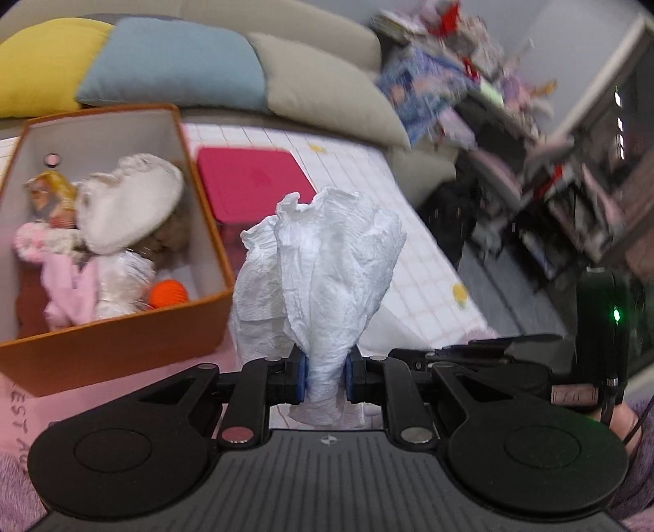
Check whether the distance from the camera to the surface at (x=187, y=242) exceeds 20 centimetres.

Yes

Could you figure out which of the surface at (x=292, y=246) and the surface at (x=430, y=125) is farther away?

surface at (x=430, y=125)

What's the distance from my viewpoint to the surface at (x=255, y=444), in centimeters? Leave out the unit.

5.8

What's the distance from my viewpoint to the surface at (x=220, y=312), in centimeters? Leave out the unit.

21.1

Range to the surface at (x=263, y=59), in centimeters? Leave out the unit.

60.5

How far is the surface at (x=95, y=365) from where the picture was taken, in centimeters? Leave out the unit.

17.8

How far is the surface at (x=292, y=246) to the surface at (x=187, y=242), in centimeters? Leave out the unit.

21.7

